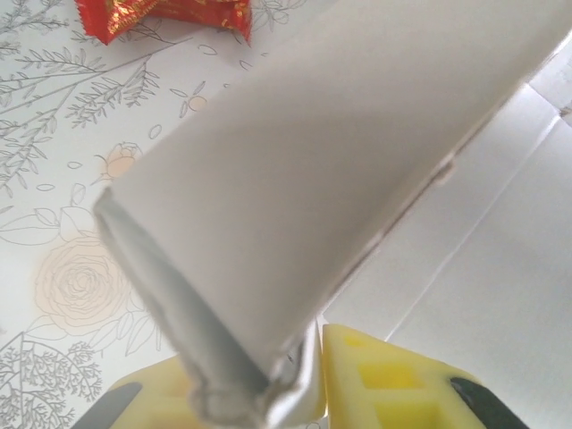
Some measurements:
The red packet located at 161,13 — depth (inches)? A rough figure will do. around 7 inches
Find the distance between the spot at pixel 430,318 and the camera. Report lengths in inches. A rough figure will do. around 6 inches
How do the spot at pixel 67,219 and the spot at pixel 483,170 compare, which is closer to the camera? the spot at pixel 67,219
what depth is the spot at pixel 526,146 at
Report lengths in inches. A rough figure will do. around 8 inches
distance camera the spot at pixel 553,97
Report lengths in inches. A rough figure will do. around 8 inches
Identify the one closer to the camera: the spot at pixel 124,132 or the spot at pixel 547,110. the spot at pixel 124,132
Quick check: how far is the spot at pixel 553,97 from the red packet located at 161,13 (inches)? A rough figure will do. around 9 inches
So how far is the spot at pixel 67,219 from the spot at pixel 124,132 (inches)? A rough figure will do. around 2 inches
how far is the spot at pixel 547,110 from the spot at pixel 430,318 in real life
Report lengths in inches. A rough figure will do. around 6 inches
